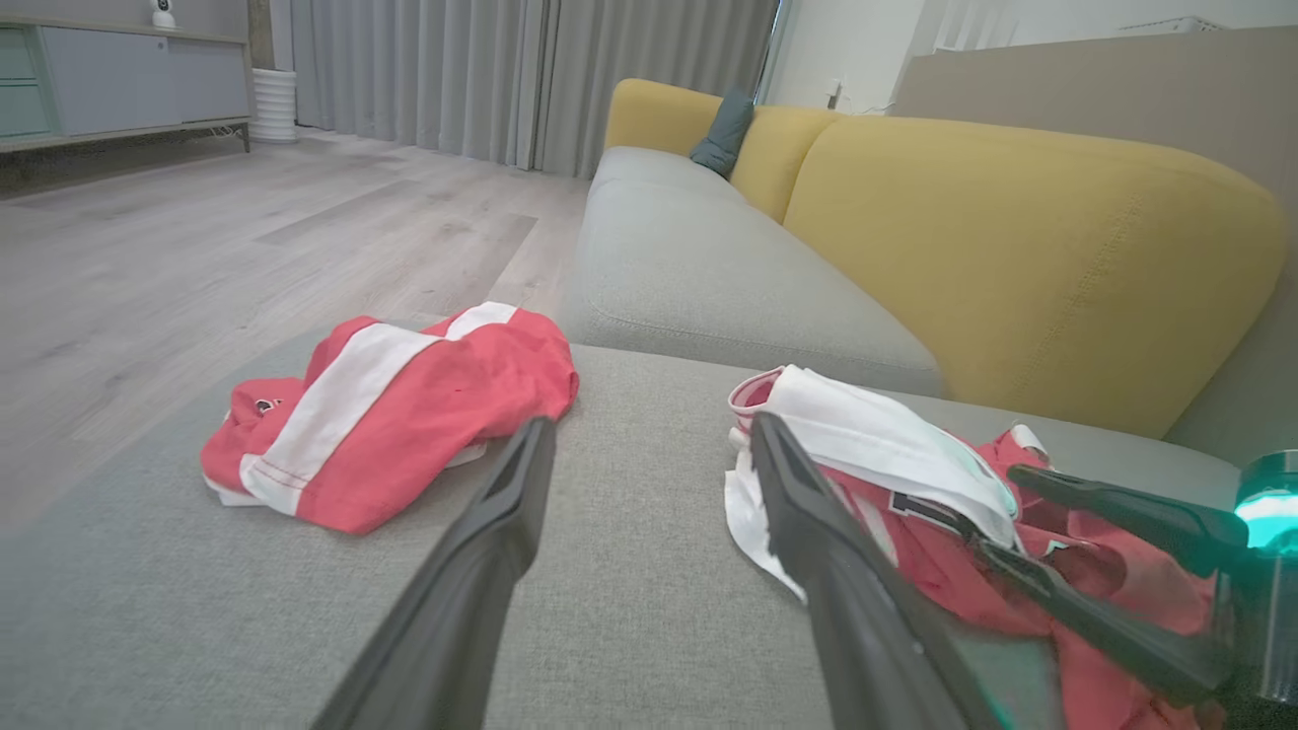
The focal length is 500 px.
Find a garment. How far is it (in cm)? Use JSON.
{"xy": [336, 442], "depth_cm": 24.9}
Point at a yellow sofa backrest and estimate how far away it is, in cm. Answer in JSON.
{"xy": [1070, 254], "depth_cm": 60.0}
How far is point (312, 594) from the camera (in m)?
0.205
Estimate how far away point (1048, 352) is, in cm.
63.3
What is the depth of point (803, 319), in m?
0.700
